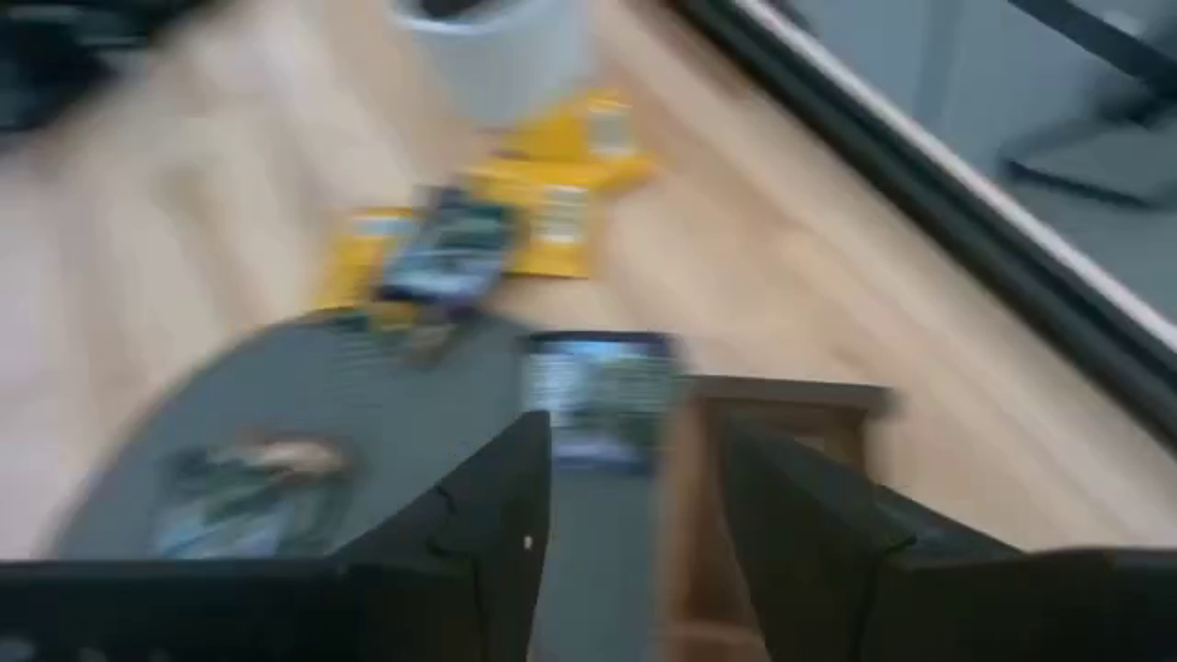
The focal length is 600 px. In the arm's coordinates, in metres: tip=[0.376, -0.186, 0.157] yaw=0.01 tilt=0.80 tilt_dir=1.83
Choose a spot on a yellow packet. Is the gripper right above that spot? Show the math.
Yellow packet: pixel (548, 190)
Spot straight below the gripper: (690, 511)
Offset right in the image ≈ -0.065 m
Offset up in the image ≈ 0.170 m
Image right, in the arm's axes = (cos(yaw), sin(yaw)) = (cos(0.01), sin(0.01)) = (1.000, 0.010)
Image up, in the arm's axes = (-sin(yaw), cos(yaw)) = (-0.010, 1.000)
Move = offset right * image right + offset up * image up = -0.065 * (1.000, 0.010) + 0.170 * (-0.010, 1.000) = (-0.067, 0.169) m
Target = tip + move = (0.376, -0.186) + (-0.067, 0.169) = (0.309, -0.017) m
Length of the move = sqrt((-0.067)^2 + 0.169^2) = 0.182 m
Lined up (within 0.02 m)? 0.182 >= 0.02, so no
